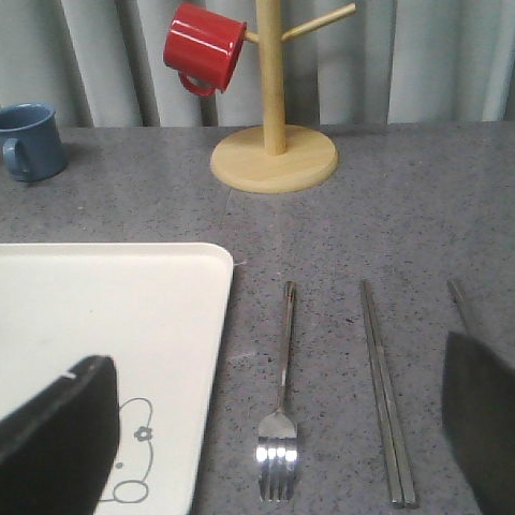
(1) If I'm looking through this camera, how far away is the fork handle at (290, 289) in mm? Reply in plain English.
Solution: The camera is 440 mm from the fork handle at (290, 289).
(2) Where does the fork handle at (290, 289) sit laterally compared with the fingertips in mm? Reply in plain English.
Solution: 9 mm to the right, more or less.
(3) Quick one: is the tray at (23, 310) leftward of the tool tip?
Solution: Yes
